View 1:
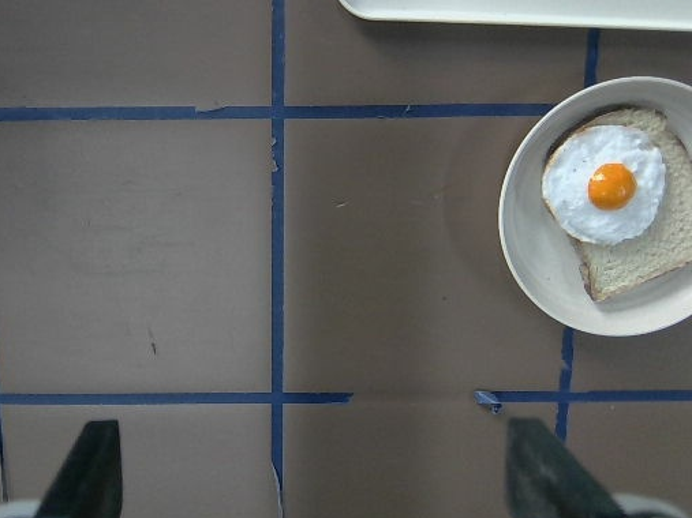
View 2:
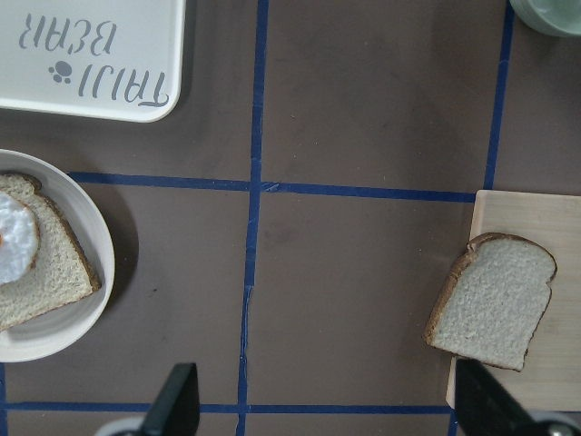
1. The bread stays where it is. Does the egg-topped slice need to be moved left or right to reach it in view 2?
Right.
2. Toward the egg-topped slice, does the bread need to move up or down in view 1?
Up.
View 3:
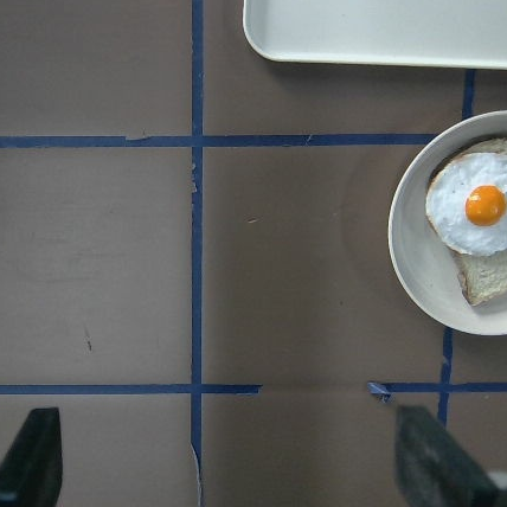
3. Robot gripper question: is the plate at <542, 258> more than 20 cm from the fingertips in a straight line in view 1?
Yes.
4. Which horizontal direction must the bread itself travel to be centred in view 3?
Left.
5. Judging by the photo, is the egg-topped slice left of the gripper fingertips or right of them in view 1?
Right.
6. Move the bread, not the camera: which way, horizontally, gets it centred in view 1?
Left.
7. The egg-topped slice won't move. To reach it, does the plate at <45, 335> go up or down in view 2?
Up.
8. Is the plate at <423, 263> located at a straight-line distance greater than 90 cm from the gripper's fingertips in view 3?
No.
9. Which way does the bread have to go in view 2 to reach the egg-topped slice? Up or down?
Up.
